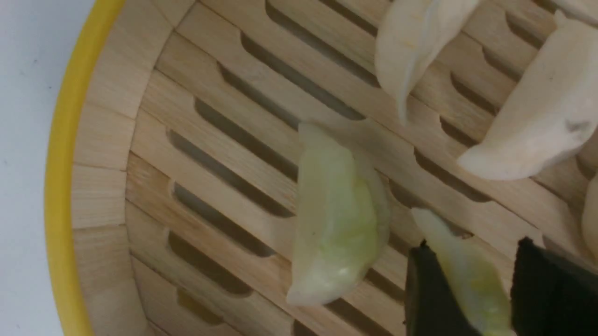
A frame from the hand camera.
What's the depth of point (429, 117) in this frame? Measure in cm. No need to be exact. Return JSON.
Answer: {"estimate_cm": 14}
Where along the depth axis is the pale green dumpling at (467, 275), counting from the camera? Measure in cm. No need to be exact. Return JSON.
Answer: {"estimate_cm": 12}
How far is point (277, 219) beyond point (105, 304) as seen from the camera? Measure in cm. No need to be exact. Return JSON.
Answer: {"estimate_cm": 2}
